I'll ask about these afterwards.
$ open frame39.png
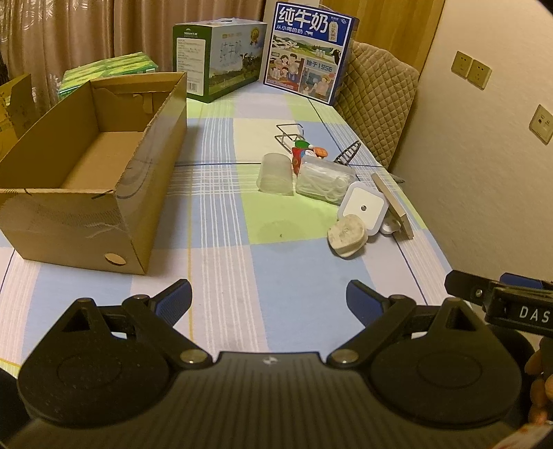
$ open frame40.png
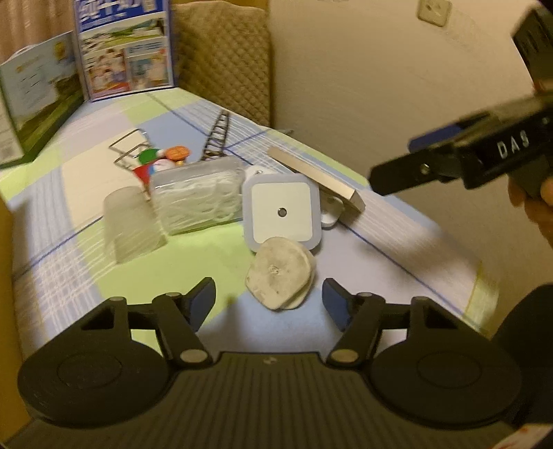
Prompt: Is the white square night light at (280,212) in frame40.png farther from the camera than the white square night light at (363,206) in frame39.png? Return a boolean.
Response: False

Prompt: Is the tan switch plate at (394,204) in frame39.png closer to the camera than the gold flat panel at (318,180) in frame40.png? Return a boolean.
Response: False

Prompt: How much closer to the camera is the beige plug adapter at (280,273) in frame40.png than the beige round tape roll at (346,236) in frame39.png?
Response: 13.9 cm.

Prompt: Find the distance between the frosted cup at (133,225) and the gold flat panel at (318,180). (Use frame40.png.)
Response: ~18.6 cm.

